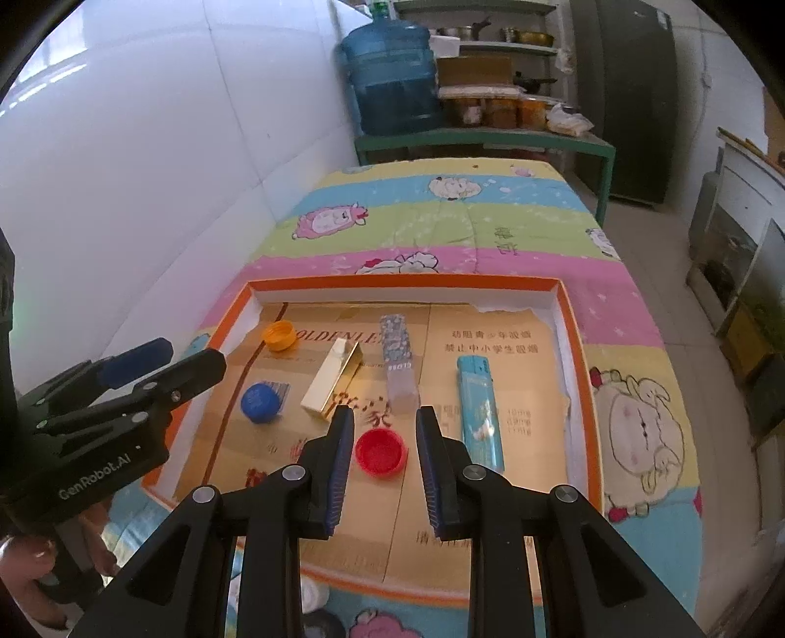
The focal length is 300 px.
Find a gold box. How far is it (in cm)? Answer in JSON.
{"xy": [342, 362], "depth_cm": 21.1}
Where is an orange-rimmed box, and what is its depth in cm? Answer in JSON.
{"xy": [500, 295], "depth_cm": 24.2}
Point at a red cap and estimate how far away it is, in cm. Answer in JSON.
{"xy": [380, 450], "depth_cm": 18.0}
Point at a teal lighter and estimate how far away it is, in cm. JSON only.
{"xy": [475, 384], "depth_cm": 18.9}
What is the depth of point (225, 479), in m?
0.185
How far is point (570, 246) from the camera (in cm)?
29.9
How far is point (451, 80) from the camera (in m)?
0.683
